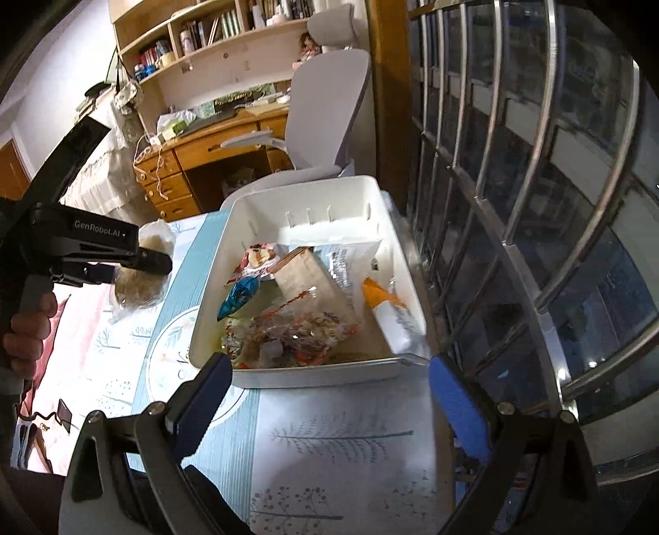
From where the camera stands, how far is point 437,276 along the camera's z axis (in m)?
0.74

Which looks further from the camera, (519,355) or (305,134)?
(305,134)

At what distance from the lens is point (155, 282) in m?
0.17

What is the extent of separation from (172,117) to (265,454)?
1730mm

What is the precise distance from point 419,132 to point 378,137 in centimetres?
27.0

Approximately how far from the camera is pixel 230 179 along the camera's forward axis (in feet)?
5.11

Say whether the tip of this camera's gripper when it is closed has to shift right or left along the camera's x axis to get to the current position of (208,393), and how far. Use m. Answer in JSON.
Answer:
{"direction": "left", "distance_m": 0.051}

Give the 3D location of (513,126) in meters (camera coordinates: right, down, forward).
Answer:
(0.263, -0.226, 0.238)

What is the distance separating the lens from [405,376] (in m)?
0.28

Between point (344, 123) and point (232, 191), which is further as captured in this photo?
point (232, 191)

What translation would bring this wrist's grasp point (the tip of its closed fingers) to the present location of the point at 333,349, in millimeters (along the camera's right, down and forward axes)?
(1, 23, 95)

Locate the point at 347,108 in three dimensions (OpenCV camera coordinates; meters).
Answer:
(0.046, -0.481, 0.573)

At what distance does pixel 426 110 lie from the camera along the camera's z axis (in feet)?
1.77

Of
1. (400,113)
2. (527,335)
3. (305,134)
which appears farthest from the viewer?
(305,134)

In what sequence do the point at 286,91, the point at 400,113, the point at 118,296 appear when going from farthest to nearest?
the point at 286,91
the point at 400,113
the point at 118,296

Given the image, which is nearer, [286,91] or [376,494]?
[376,494]

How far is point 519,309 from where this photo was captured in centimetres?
28.2

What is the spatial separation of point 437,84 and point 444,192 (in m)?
0.29

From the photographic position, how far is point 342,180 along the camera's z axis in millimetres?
407

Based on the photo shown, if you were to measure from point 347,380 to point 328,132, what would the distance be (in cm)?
70.2

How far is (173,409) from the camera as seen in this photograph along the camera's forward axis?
0.226 ft

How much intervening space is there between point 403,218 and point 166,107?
1745 mm

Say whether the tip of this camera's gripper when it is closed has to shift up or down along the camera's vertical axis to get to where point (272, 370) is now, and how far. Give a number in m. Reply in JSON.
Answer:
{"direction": "down", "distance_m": 0.043}

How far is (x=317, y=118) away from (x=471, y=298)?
706 millimetres

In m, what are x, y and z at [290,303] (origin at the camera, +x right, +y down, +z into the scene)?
(-0.042, 0.020, 0.263)

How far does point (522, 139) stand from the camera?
0.23 meters

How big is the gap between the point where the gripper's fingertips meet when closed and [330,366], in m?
0.10
